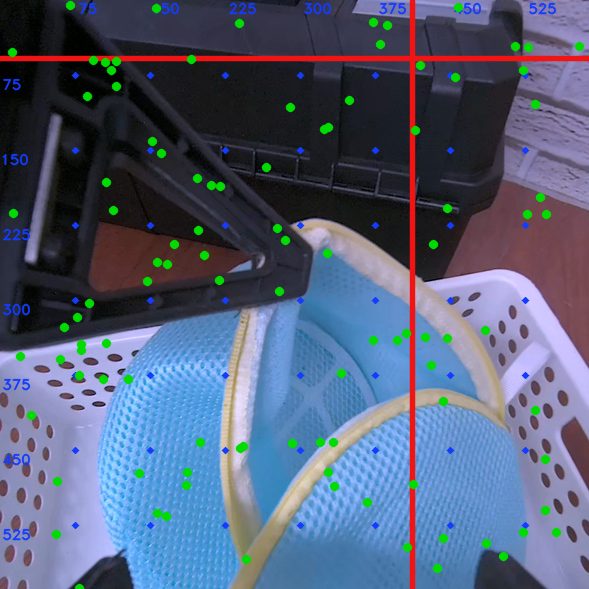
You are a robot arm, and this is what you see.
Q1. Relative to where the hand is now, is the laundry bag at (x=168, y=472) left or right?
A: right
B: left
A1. B

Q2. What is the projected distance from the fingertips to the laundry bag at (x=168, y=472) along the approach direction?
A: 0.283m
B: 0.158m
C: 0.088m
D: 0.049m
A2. D

